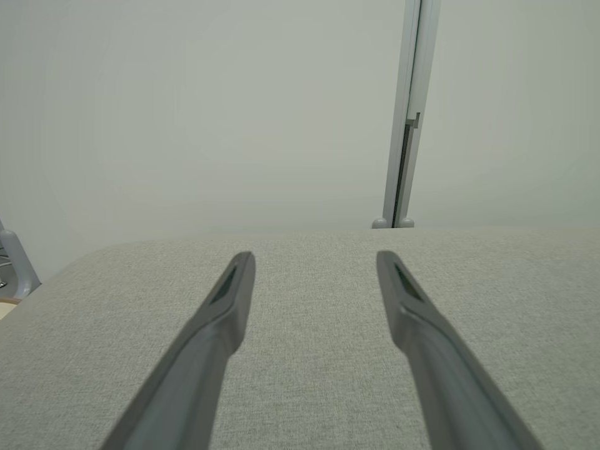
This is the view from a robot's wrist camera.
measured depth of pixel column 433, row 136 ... 728 mm
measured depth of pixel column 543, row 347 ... 237 mm
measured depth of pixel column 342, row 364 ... 238 mm
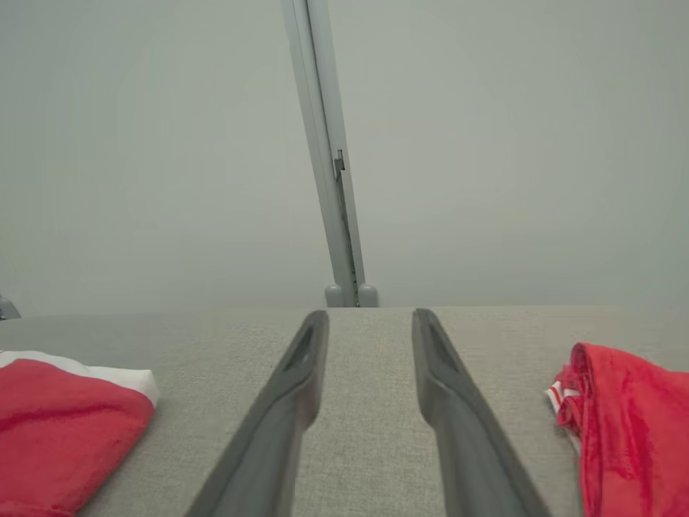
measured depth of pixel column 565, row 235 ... 606 mm
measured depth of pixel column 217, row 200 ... 741 mm
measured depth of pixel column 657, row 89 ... 495 mm
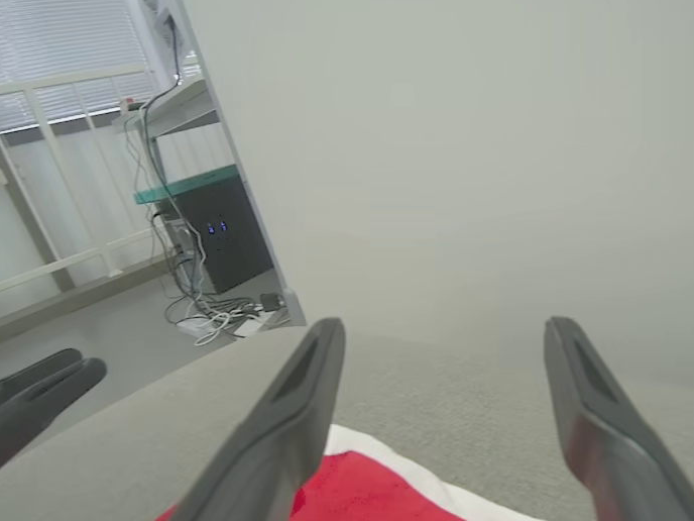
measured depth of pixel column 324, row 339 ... 99 mm
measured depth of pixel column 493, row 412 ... 334 mm
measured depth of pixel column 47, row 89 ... 2800 mm
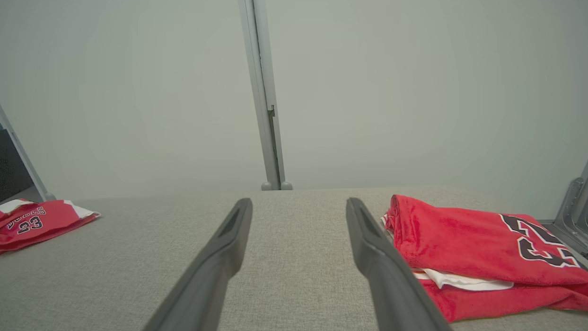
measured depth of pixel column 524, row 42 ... 612 mm
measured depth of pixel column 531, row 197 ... 764 mm
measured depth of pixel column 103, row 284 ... 270 mm
